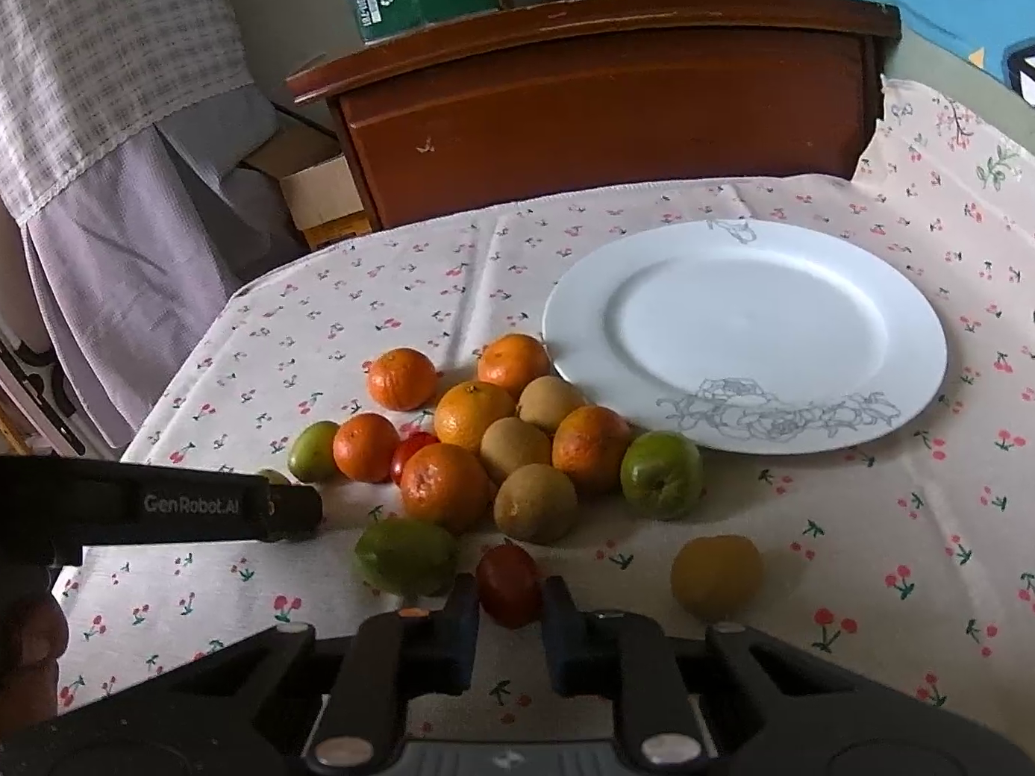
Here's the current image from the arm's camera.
Ignore everything else; how wide is the green fruit at (404, 557) in metres? Answer in a sentence. The physical width of the green fruit at (404, 557) comes out to 0.036 m.
Could you figure out which of the red tomato at (507, 574) and the tan fruit at (512, 442) is farther away? Answer in a sentence. As for the red tomato at (507, 574) and the tan fruit at (512, 442), the farther away is the tan fruit.
Compute the norm of the vector from the green fruit at (404, 557) to the red tomato at (507, 574). (in metres) Answer in a sentence. The real-world distance between the green fruit at (404, 557) and the red tomato at (507, 574) is approximately 0.040 m.
how far away is the green fruit at (404, 557) from the camera in this shot
(in metres) Answer in a sentence. Looking through the camera, the green fruit at (404, 557) is about 0.178 m away.
